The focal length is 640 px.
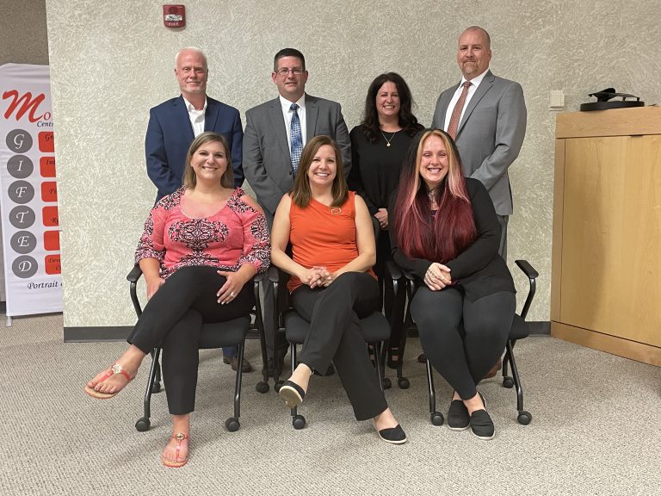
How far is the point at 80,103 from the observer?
13.4 ft

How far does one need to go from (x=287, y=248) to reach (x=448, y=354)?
99cm

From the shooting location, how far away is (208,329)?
111 inches

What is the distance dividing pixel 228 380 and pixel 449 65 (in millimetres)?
2424

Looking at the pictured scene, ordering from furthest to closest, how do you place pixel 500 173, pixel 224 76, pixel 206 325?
pixel 224 76, pixel 500 173, pixel 206 325

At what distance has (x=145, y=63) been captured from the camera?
13.3ft

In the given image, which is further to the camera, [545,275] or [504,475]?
[545,275]

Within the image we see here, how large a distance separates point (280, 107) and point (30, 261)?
8.33 ft

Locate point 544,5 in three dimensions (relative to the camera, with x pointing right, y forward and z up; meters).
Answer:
(1.37, 4.11, 1.55)

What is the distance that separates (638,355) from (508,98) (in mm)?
1695

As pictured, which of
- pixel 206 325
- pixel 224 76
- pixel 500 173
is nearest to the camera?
pixel 206 325

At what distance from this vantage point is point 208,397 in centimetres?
325

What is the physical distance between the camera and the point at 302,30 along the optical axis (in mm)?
4082

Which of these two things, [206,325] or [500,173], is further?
[500,173]

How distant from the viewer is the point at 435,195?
121 inches

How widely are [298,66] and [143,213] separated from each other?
148 cm

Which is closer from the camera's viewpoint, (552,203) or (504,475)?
(504,475)

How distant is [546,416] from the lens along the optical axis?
2953 mm

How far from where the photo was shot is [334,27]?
13.4 feet

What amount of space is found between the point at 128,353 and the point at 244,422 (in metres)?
0.65

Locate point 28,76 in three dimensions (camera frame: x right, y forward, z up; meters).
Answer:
(-2.25, 4.78, 1.28)

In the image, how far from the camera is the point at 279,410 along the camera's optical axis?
3.06 metres

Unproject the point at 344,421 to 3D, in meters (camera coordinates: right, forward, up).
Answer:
(0.06, 2.92, -0.79)
